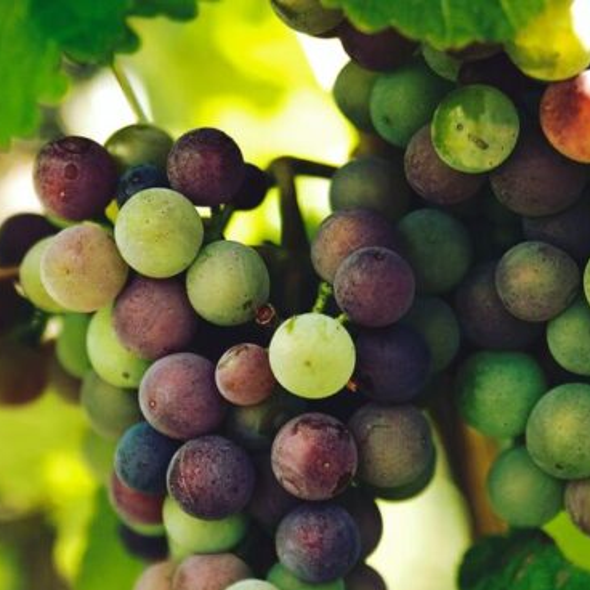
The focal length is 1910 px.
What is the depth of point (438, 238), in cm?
31.6
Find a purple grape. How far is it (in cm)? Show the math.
Position in the image: (210, 478)
Opposite edges: (169, 467), (254, 489)
Size in the image = sqrt((254 - 169)^2 + (489 - 467)^2) = 88 px
Physical size: about 1.4 cm
Distance from the camera = focal length * physical size / size in the image = 1910 * 1.4 / 88 = 30.4 cm
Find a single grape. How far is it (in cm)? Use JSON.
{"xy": [589, 117], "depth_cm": 29.1}
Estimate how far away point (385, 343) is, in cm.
30.8
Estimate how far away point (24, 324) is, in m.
0.371
